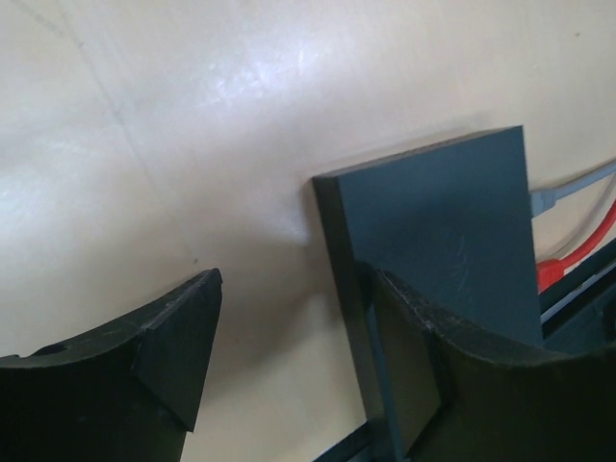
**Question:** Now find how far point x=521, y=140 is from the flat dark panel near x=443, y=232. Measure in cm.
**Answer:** Close to 6.0 cm.

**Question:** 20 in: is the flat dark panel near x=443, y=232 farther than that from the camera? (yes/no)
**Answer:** No.

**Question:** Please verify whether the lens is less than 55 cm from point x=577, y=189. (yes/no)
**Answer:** Yes.

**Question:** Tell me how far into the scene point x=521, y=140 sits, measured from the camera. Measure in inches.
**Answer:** It's roughly 6.8 in from the lens.

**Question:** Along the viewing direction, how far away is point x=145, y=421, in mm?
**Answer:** Roughly 84 mm.

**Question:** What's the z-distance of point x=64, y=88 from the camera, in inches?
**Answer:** 4.9 in, roughly.

